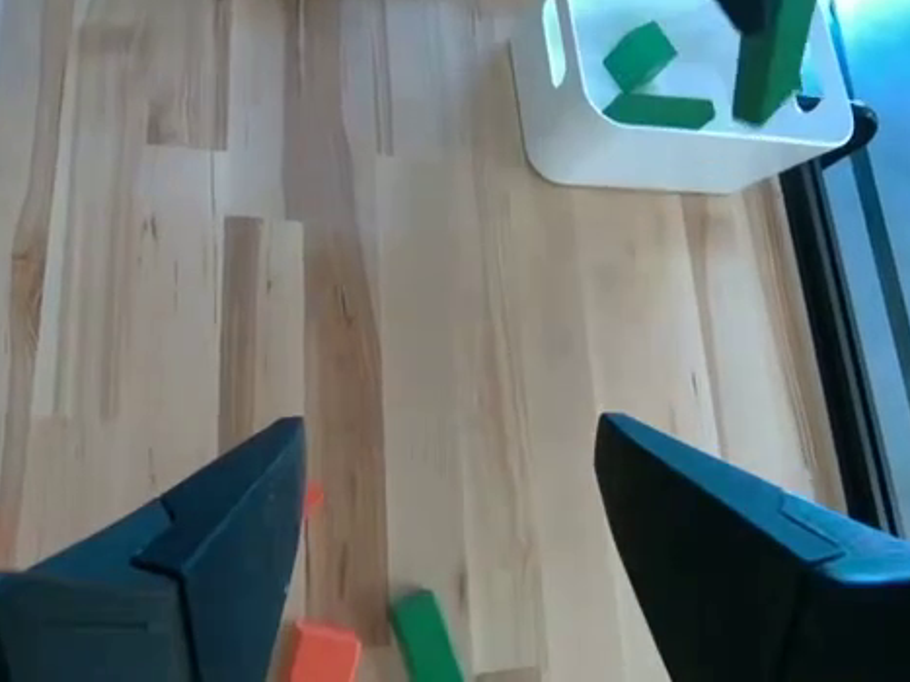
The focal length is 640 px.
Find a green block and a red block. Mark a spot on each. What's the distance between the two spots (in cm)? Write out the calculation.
Green block: pixel (421, 634), depth ≈ 31.9 cm
Red block: pixel (324, 651), depth ≈ 29.0 cm
Gap in the image plane ≈ 4.6 cm
Depth gap = 31.9 - 29.0 = 2.9 cm
Straight-line distance = sqrt(gap in the image plane^2 + depth gap^2) = sqrt(4.6^2 + 2.9^2) = 5.4 cm
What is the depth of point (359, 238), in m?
0.378
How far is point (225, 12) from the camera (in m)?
0.390
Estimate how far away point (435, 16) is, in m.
0.434
